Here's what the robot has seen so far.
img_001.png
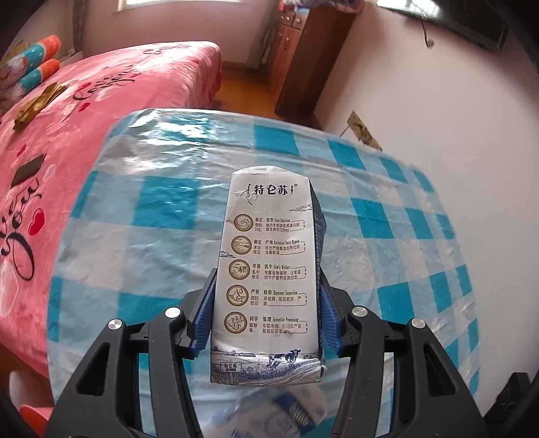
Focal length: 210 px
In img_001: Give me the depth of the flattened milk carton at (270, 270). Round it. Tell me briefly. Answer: That's 10cm.
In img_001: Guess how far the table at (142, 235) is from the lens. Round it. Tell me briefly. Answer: Looks like 15cm.
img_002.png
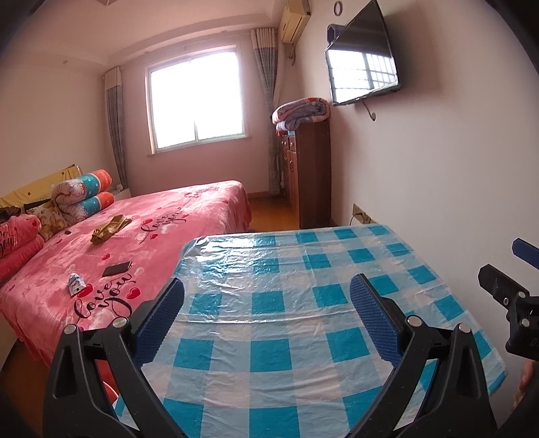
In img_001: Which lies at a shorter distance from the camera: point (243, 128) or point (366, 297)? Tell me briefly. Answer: It looks like point (366, 297) is nearer.
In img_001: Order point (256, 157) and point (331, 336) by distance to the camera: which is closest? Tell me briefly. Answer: Pretty sure it's point (331, 336).
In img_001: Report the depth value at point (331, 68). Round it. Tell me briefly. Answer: The depth is 114cm.
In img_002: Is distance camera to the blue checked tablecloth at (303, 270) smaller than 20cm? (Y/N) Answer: N
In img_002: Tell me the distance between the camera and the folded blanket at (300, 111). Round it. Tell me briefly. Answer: Around 147cm.
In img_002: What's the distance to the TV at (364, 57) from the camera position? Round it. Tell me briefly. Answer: 66cm, roughly.
